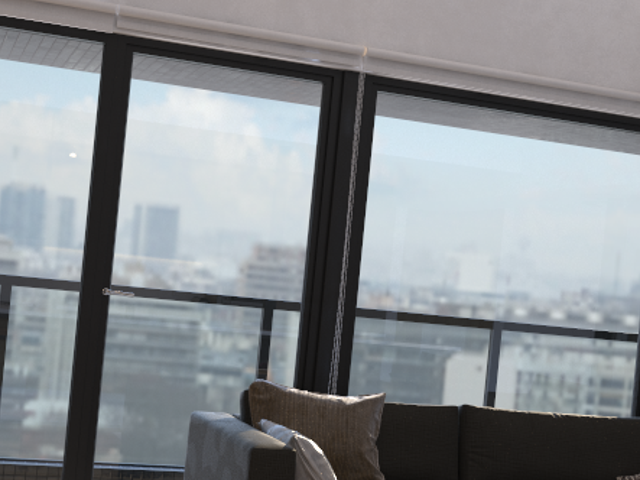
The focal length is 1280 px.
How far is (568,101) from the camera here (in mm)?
5799

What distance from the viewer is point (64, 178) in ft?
17.1

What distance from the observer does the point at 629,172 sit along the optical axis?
600 centimetres

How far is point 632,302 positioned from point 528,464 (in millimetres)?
1240

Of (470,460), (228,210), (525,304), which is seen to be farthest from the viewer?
(525,304)

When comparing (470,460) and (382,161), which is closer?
(470,460)

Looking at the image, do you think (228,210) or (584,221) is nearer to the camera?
(228,210)

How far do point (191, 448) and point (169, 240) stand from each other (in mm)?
909

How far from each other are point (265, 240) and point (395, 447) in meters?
1.08

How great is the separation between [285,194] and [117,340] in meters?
0.94

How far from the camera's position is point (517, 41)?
574 cm

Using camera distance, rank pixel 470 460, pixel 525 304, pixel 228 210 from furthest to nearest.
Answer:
pixel 525 304
pixel 228 210
pixel 470 460

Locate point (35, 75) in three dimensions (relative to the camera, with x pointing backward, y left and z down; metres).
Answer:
(-5.19, 1.12, -0.65)

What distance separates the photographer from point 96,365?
5.25 metres

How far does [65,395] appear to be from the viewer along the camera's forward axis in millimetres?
5212

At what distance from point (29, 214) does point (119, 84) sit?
64 cm

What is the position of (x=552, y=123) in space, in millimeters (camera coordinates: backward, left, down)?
(-5883, -1072, -535)

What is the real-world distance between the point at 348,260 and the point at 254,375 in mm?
636

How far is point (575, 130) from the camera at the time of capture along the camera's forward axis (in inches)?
233

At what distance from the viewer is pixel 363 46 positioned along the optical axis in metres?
5.48

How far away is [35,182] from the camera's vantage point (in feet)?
17.0

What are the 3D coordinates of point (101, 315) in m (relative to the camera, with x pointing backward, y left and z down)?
(-5.26, 0.88, 0.31)

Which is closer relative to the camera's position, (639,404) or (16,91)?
(16,91)
